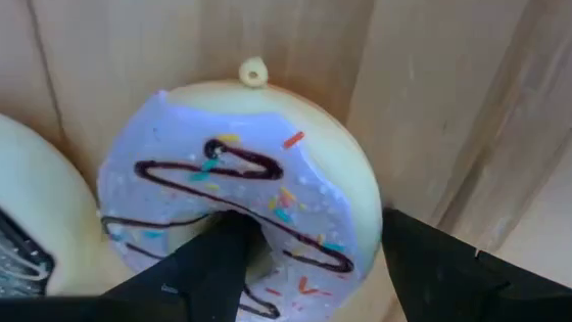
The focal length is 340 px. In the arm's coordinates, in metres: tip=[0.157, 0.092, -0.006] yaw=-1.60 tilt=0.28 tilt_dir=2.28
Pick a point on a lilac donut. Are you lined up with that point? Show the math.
Lilac donut: pixel (311, 205)
Going straight down, the gripper lands at: (323, 229)
Gap right in the image ≈ -0.003 m
Gap up in the image ≈ 0.023 m
Image right, in the arm's axes = (cos(yaw), sin(yaw)) = (cos(-1.60), sin(-1.60)) = (-0.029, -1.000)
Image up, in the arm's axes = (-sin(yaw), cos(yaw)) = (1.000, -0.029)
Move = gap right × image right + gap up × image up = -0.003 × (-0.029, -1.000) + 0.023 × (1.000, -0.029) = (0.023, 0.002) m
Target = tip + move = (0.157, 0.092) + (0.023, 0.002) = (0.180, 0.094) m
Distance to move = √(0.023² + 0.002²) = 0.023 m
Lined up (within 0.02 m)? 0.023 ≥ 0.02, so no
